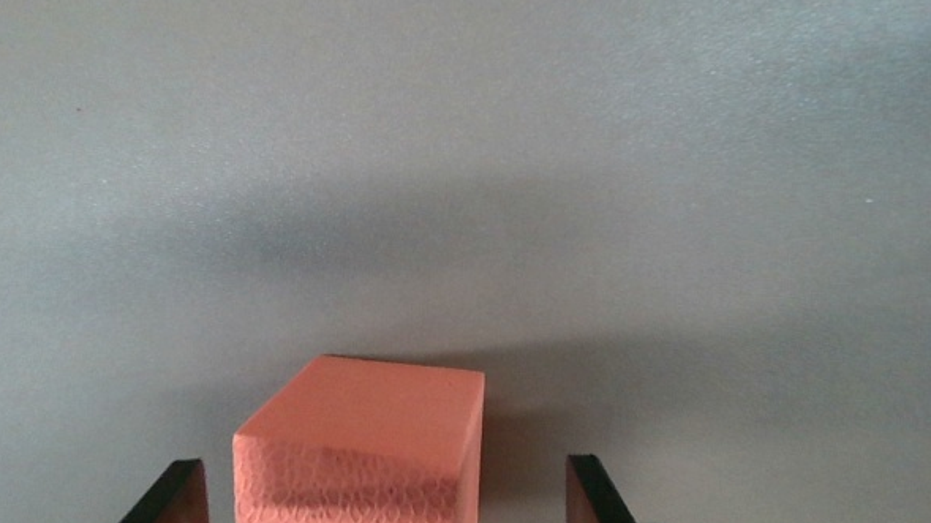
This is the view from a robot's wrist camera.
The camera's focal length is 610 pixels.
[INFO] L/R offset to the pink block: left: 0.007 m
